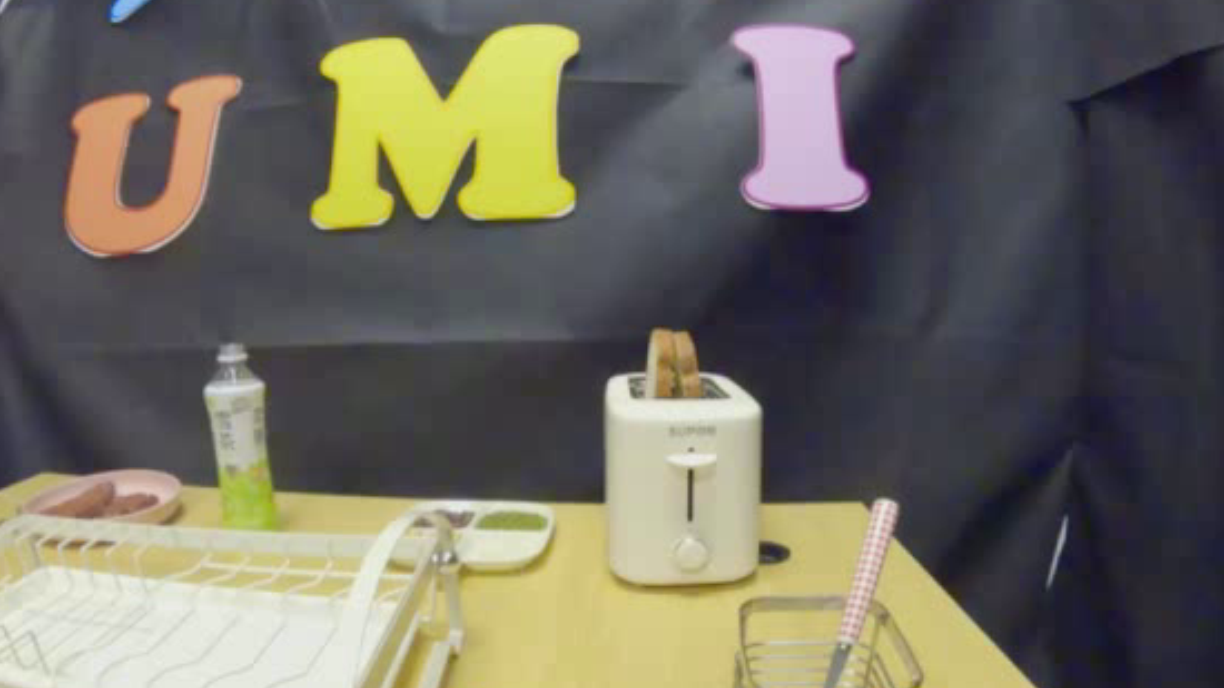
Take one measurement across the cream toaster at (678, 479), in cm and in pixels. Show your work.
Actual span ~ 12.5 cm
Edge pixels: (606, 479), (759, 479)
Span in the image = 759 - 606 = 153 px
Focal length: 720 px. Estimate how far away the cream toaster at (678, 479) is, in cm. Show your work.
Distance = focal length * actual span / span in the image = 720 * 12.5 / 153 = 58.8 cm
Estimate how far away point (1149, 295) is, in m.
0.763
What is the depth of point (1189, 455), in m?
0.691
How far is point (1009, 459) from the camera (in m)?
0.980
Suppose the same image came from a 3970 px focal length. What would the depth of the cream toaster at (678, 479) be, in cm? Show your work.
Distance = focal length * actual span / span in the image = 3970 * 12.5 / 153 = 324.3 cm
